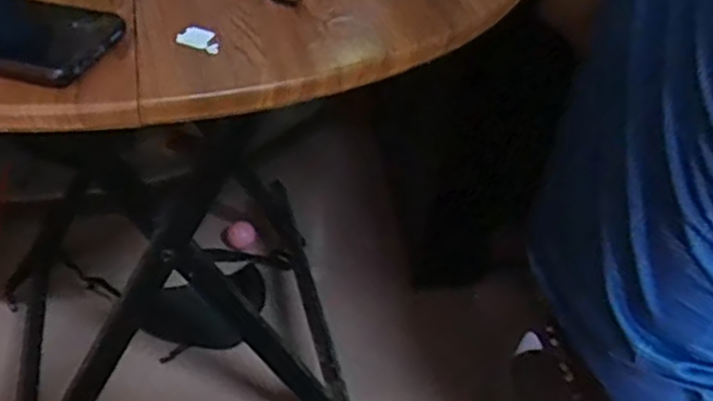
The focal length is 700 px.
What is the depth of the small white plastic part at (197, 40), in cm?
43.7
